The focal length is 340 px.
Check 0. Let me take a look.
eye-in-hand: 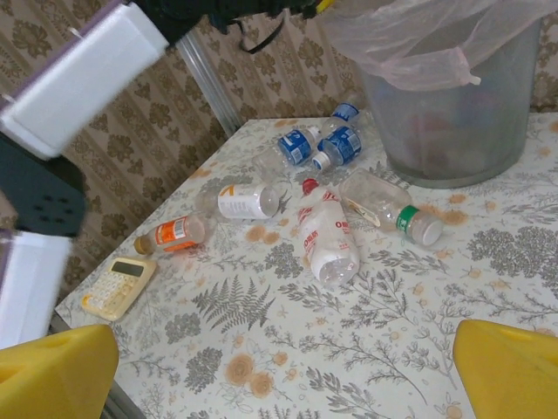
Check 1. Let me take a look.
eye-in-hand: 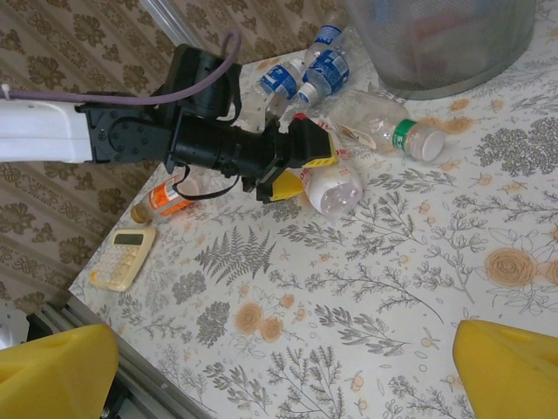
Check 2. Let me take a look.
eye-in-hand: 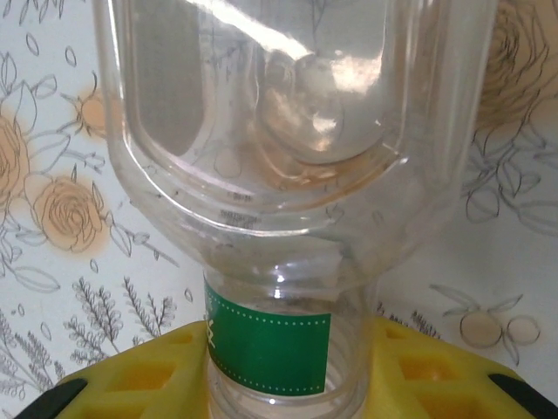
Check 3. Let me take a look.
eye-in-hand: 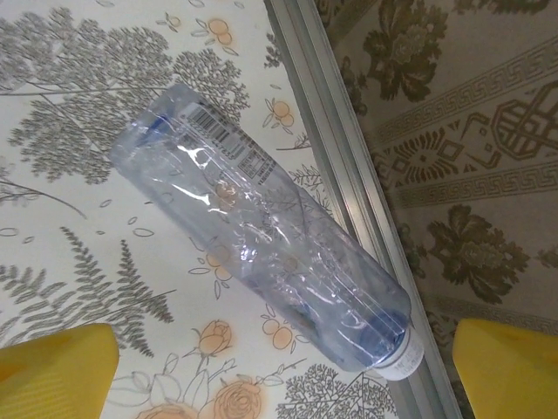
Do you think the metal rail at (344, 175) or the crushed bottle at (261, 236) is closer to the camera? crushed bottle
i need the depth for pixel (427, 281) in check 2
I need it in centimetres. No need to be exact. 10
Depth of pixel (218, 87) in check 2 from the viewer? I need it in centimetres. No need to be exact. 10
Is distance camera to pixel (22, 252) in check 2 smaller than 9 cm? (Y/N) N
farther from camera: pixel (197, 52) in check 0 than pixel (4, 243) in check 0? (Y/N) Y
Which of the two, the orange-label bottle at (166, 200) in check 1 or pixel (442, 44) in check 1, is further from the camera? orange-label bottle at (166, 200) in check 1
